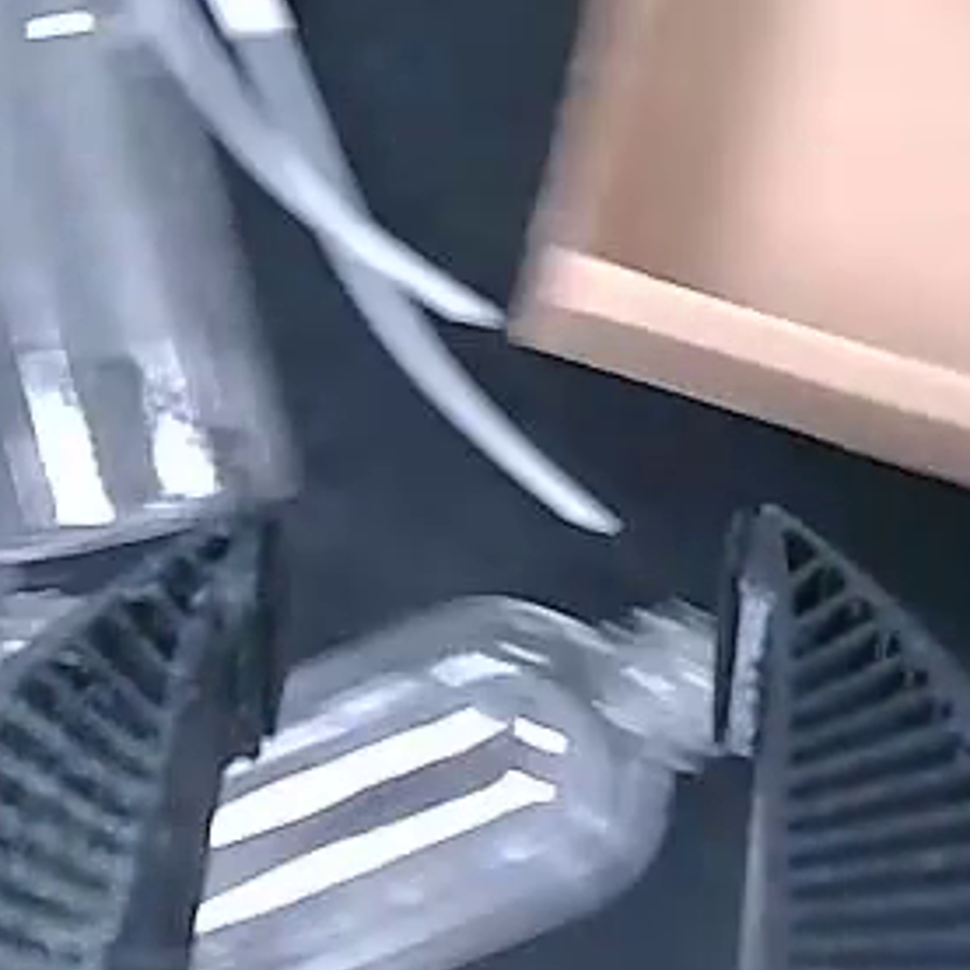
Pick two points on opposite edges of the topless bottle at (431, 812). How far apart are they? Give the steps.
True size ≈ 4.8 cm
Endpoints: (363, 638), (487, 954)
Size in the image = √((487 - 363)² + (954 - 638)²) = 339 px
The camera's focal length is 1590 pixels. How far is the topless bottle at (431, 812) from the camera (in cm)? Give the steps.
Distance from the camera = focal length · true size / size in the image = 1590 · 4.8 / 339 = 22.5 cm
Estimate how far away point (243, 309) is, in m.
0.238
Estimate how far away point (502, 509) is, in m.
0.238
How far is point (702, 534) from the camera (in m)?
0.238
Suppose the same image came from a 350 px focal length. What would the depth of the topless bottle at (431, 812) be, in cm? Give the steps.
Distance from the camera = focal length · true size / size in the image = 350 · 4.8 / 339 = 5.0 cm
